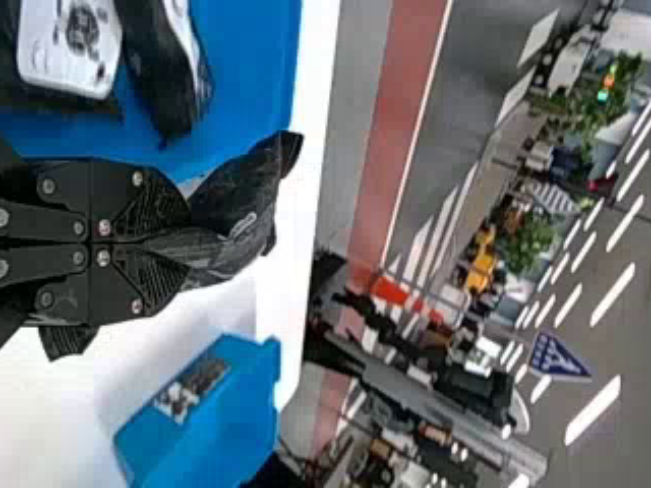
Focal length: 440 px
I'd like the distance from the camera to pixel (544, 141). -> Close to 956.1 cm.
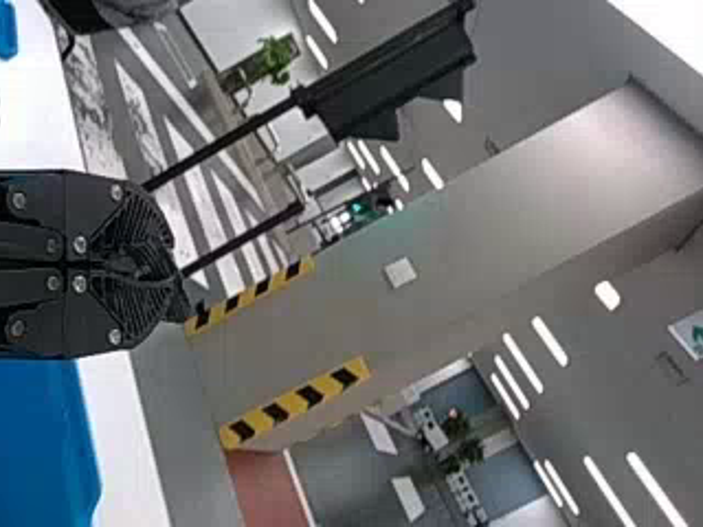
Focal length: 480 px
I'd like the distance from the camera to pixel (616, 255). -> Close to 247.6 cm.
